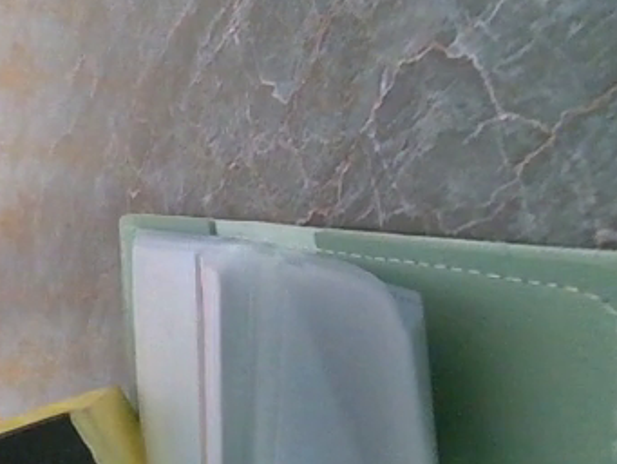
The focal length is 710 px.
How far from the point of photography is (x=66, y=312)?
1.041 feet

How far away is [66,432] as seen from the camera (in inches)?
6.17

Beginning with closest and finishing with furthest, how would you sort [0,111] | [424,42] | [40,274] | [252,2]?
1. [424,42]
2. [252,2]
3. [40,274]
4. [0,111]

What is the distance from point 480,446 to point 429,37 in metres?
0.054

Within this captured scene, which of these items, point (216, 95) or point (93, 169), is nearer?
point (216, 95)

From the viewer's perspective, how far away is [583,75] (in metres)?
0.080

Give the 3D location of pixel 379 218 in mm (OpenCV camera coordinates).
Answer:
(10, -2, 110)

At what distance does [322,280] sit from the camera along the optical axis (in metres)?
0.102

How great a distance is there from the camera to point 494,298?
8.6 centimetres

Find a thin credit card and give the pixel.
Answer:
[201, 392]

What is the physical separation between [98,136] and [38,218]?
0.479 feet

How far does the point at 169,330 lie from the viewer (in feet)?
0.524

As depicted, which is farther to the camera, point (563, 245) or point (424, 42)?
point (424, 42)

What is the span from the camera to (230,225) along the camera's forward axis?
0.511ft

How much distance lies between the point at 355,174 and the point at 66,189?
23.4cm

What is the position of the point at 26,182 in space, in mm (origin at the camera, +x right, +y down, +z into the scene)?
(-176, -32, 427)

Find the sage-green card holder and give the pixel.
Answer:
(545, 392)

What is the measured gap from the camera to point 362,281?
3.86 inches

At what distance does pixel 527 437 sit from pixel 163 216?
133 mm
